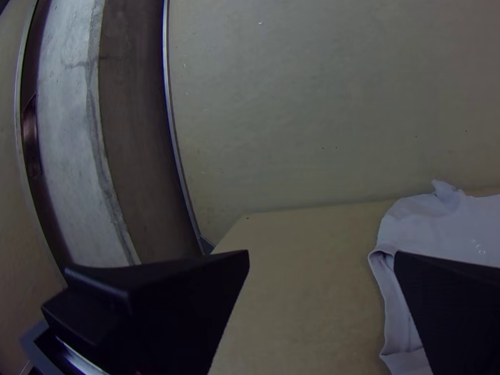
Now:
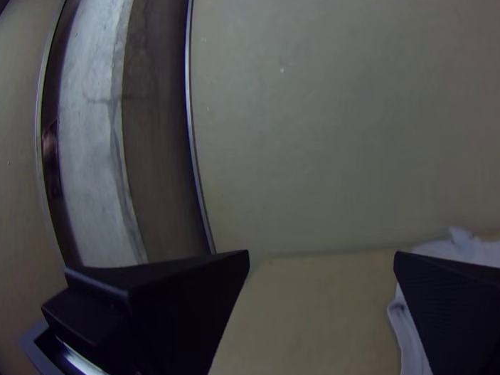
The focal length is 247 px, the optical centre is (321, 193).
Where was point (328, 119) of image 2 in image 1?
[306, 68]
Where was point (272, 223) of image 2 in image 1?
[249, 177]
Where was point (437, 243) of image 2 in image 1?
[420, 196]
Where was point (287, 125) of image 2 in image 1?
[265, 76]
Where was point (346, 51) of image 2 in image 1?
[326, 3]
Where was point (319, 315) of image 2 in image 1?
[296, 264]
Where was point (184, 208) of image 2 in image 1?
[161, 166]
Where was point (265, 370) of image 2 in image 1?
[237, 324]
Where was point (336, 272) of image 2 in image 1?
[314, 222]
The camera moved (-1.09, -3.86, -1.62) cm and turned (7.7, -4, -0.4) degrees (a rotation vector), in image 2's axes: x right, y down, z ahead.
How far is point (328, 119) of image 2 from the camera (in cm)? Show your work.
Same point in image 1: (306, 68)
Lens distortion: too large to triangulate
Depth by eye: about 55.7 cm
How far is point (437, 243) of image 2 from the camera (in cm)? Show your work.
Same point in image 1: (420, 196)
Lens distortion: too large to triangulate
Depth by eye: about 53.2 cm
